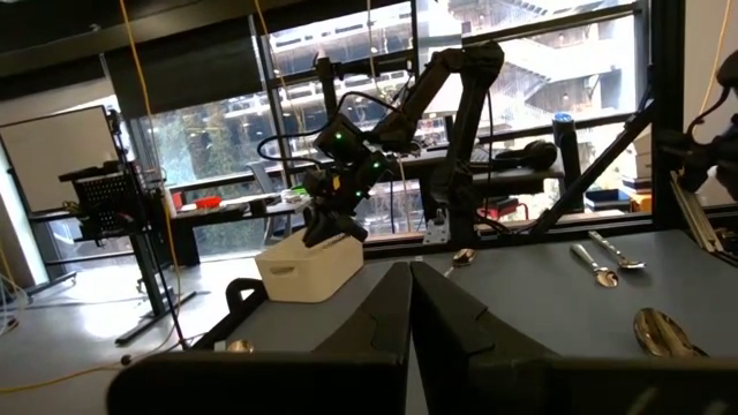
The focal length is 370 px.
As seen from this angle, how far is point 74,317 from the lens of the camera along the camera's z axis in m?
3.108

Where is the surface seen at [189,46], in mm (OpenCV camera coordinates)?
(-1558, -1404, 3156)

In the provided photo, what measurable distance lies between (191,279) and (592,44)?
3.868 m

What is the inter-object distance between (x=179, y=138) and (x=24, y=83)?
1.451 m

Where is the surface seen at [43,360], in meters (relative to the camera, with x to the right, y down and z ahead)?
(-2.208, 0.999, 2.480)

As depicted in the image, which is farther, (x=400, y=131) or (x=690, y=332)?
(x=400, y=131)

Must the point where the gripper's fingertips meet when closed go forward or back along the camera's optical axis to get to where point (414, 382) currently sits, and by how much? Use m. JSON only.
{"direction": "forward", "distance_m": 0.276}

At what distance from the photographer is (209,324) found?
99.15 inches

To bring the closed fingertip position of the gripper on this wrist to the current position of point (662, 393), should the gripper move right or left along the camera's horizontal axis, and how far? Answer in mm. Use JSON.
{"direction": "right", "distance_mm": 18}

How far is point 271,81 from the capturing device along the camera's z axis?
3165mm

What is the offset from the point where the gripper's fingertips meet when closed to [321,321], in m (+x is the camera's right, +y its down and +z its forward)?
(-0.086, 0.144, 0.444)

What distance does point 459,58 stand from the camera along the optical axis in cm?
69.6

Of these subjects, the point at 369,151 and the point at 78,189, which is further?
the point at 78,189

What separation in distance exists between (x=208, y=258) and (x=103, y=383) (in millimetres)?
1621

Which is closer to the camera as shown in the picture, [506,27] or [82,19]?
[506,27]

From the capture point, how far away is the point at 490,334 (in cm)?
6.4

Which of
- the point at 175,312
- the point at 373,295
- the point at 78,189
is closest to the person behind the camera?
the point at 373,295

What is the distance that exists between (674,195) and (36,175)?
419.0 cm

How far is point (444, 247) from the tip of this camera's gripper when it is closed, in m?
0.655

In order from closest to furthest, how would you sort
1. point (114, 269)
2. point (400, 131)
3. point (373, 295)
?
point (373, 295) → point (400, 131) → point (114, 269)

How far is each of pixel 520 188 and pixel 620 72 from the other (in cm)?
249.9

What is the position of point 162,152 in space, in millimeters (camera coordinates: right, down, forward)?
(-1956, -545, 3449)

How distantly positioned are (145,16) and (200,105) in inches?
30.72

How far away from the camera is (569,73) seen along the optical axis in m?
2.869

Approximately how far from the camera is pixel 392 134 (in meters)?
0.647

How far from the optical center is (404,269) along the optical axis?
99 millimetres

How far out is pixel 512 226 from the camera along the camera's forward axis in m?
0.761
